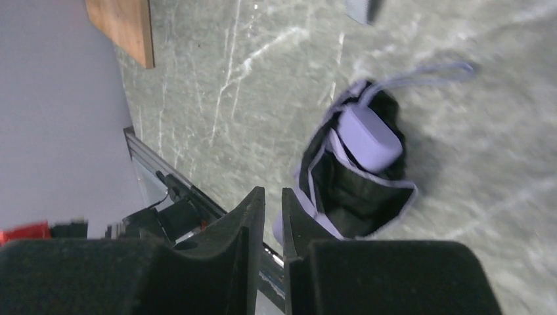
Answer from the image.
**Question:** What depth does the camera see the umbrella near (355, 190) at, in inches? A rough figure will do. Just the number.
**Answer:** 8

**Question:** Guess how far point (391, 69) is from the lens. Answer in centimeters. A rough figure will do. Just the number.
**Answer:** 21

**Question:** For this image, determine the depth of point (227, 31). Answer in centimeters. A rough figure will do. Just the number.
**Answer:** 32

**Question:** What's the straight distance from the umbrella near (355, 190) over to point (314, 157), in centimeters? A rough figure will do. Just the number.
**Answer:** 4

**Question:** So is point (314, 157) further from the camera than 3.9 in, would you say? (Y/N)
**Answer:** Y

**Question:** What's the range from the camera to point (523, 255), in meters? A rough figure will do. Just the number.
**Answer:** 0.20

